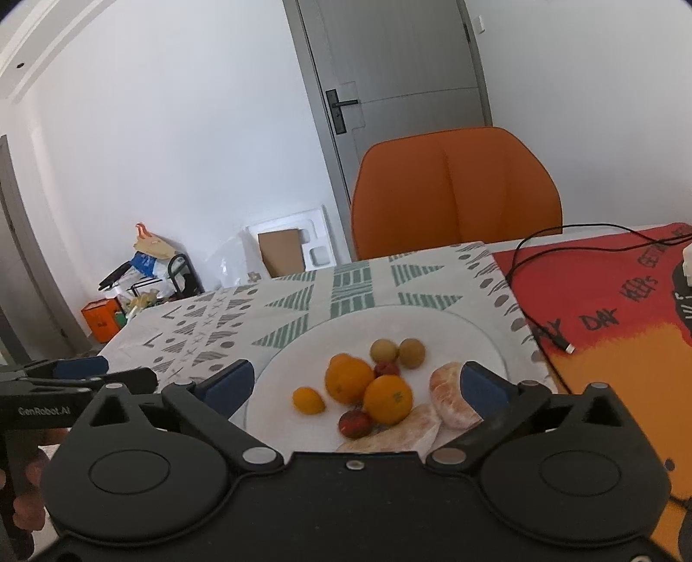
Prompt: Estimate the width of the tan round fruit near 411,352: is it above 3.9 cm?
Response: no

Prompt: In which horizontal direction must the fruit plate near 450,338 be translated to be centred in the frame?
Response: left

